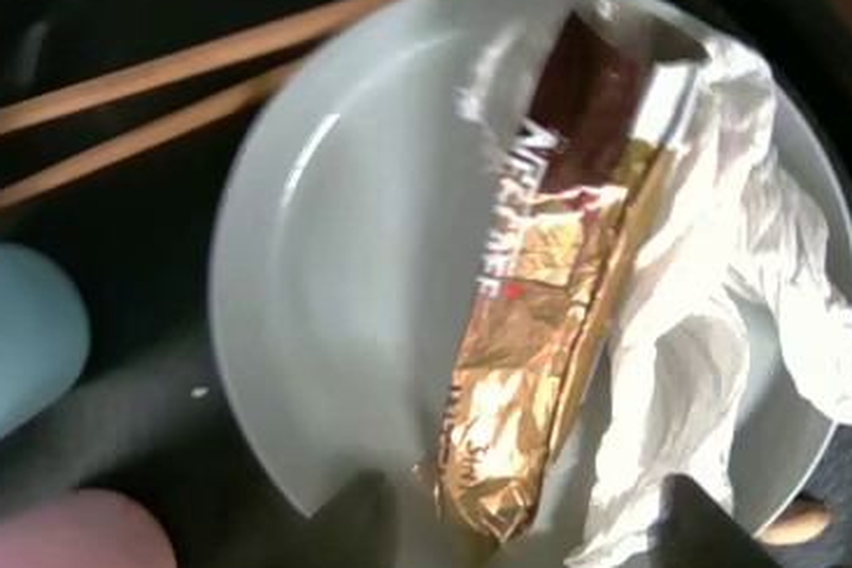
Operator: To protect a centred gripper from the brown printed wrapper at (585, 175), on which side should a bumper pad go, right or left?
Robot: right
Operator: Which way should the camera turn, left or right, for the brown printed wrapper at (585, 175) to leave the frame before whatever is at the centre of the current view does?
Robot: left
